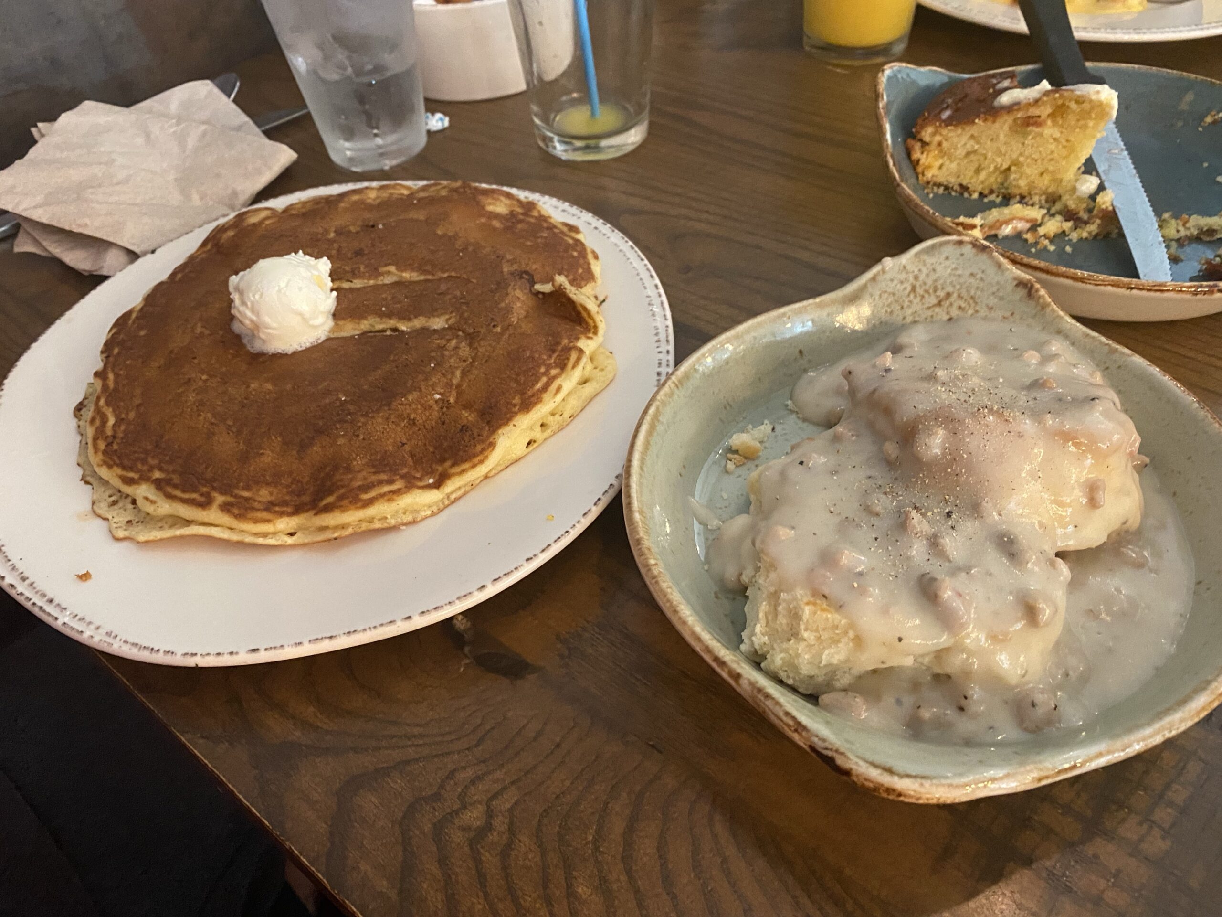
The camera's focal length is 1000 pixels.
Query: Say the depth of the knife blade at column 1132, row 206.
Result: 19.0 inches.
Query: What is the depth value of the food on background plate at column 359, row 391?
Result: 16.6 inches.
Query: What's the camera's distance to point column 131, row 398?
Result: 17.2 inches.
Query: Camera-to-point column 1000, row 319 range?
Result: 15.8 inches.
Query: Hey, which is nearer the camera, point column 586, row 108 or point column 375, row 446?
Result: Point column 375, row 446.
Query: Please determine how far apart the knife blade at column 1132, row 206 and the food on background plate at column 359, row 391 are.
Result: 14.7 inches.
